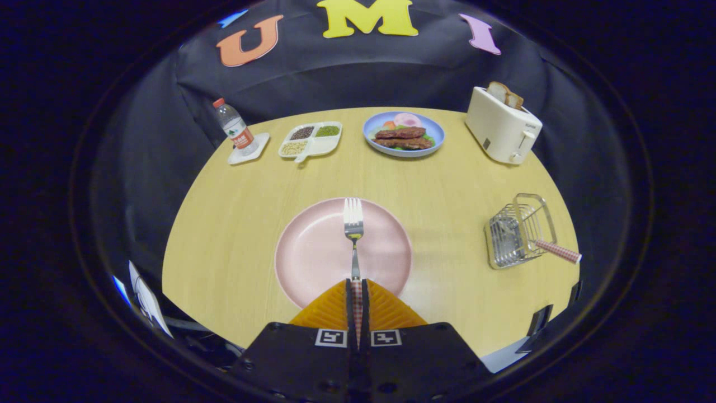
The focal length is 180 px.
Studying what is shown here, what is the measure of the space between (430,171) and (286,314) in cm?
40.4

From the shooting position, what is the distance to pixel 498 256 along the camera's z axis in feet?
0.672

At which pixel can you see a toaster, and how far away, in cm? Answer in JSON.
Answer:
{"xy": [502, 131], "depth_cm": 27.3}

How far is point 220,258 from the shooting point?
25.7cm

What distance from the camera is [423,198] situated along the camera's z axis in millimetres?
316

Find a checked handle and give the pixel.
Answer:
[558, 252]

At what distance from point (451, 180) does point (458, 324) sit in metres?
0.308

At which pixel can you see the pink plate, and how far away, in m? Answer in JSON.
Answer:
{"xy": [313, 252], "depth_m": 0.261}

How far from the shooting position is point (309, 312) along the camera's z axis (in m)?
0.087

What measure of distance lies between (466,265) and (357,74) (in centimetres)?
72.2

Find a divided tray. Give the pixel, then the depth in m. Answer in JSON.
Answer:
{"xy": [311, 140], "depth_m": 0.415}

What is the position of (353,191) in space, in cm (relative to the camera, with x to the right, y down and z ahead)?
(-1.7, -3.1, 33.5)

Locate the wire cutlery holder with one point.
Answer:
(517,232)

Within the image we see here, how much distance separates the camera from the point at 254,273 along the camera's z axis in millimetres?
244

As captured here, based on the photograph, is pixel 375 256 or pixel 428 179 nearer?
pixel 375 256

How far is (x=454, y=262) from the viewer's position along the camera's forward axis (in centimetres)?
24.0

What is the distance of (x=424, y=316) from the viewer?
0.197m

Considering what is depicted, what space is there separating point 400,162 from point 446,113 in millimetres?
367

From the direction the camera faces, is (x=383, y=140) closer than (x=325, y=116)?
Yes

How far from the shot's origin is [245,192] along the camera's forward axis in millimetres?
353

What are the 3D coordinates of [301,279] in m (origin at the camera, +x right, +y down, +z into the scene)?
(-0.090, 0.125, 0.234)

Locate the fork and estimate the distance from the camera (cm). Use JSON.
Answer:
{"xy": [353, 224], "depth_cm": 20.3}

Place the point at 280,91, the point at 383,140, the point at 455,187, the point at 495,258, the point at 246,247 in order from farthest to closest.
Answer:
1. the point at 280,91
2. the point at 383,140
3. the point at 455,187
4. the point at 246,247
5. the point at 495,258
